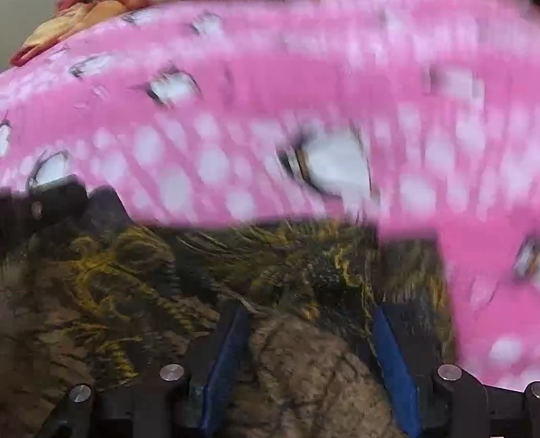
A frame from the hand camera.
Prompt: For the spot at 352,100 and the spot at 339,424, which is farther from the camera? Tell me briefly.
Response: The spot at 352,100, it's more distant.

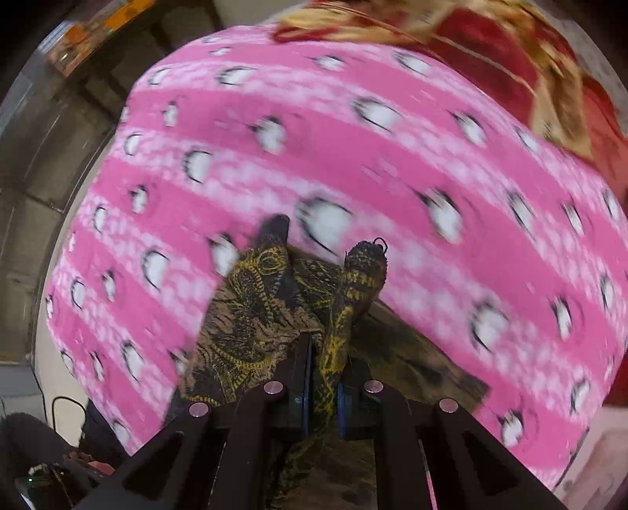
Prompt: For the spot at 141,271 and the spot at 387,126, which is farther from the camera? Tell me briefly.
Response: The spot at 141,271, it's more distant.

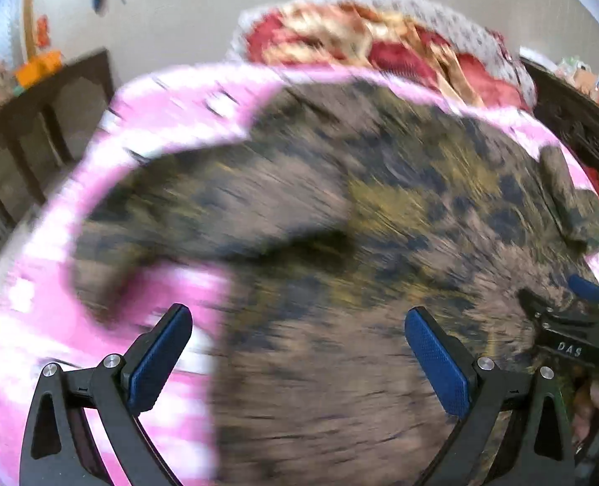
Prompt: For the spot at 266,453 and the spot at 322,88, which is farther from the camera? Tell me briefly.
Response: The spot at 322,88, it's more distant.

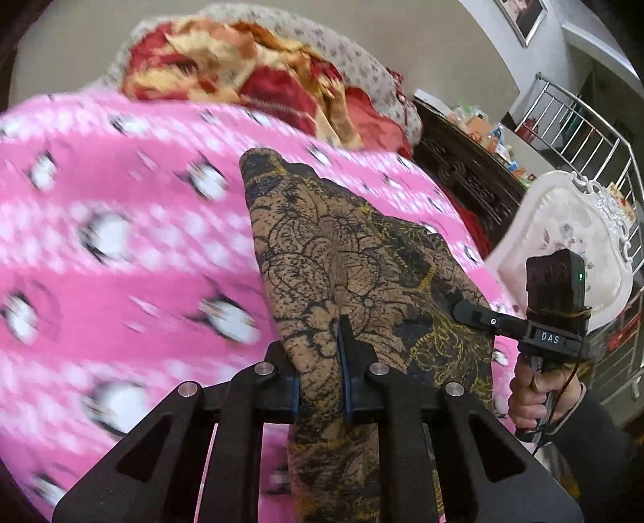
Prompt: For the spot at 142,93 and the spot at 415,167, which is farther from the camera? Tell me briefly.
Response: The spot at 415,167, it's more distant.

